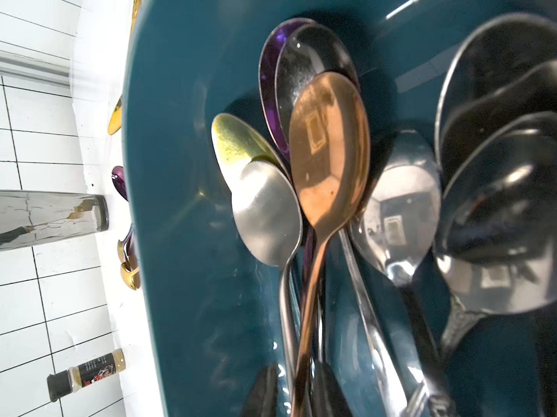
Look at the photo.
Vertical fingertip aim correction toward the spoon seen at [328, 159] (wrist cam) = up
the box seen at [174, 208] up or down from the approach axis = up
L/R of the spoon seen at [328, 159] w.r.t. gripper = right
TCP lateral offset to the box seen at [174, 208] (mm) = 61 left
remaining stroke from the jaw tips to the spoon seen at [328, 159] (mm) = 27
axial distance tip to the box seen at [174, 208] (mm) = 58
